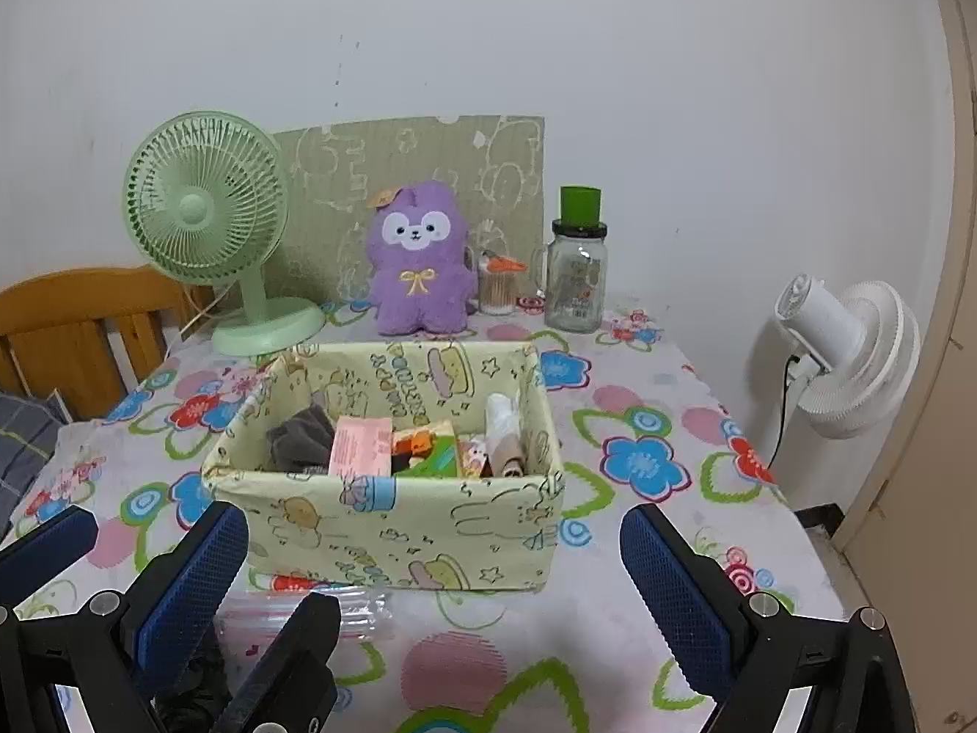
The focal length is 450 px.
the on-screen vertical direction for getting the pale yellow cartoon-print fabric box at pixel x=393, y=533 to the purple plush is up
depth from camera, the pale yellow cartoon-print fabric box at pixel x=393, y=533 vs the purple plush: closer
The way the purple plush must go, vertically in the frame, to land at the grey cloth at pixel x=304, y=439 is down.
versus the grey cloth at pixel x=304, y=439, the purple plush in camera depth: farther
